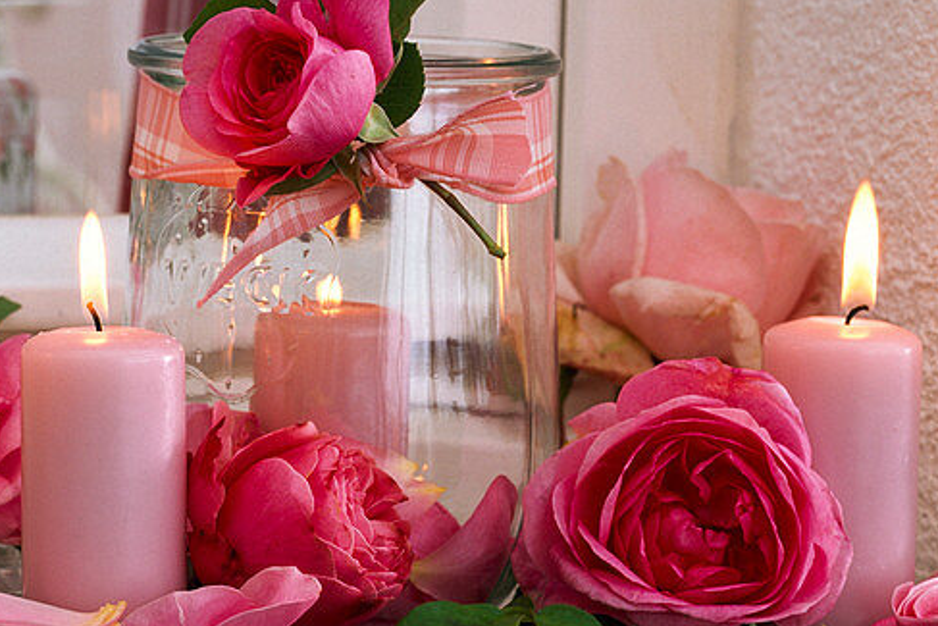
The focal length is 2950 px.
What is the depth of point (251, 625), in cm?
69.0
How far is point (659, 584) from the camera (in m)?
0.710
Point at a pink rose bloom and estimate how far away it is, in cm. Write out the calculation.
Location: (686, 509)
Endpoints: (524, 513), (838, 503)
Apparent span = √((838 - 524)² + (513 - 503)²) = 314 px
Physical span ≈ 7.6 cm
Distance = focal length × physical span / apparent span = 2950 × 7.6 / 314 = 71.4 cm
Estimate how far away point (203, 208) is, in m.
0.754
